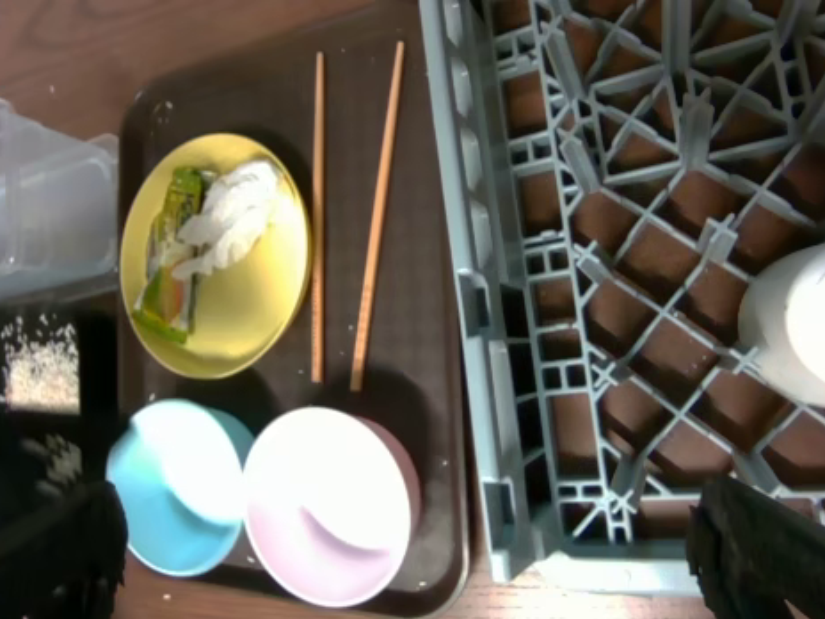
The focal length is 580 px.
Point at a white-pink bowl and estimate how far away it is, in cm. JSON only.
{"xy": [329, 470], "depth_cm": 39.1}
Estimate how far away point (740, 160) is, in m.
0.297
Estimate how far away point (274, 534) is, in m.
0.379
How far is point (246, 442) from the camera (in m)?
0.412
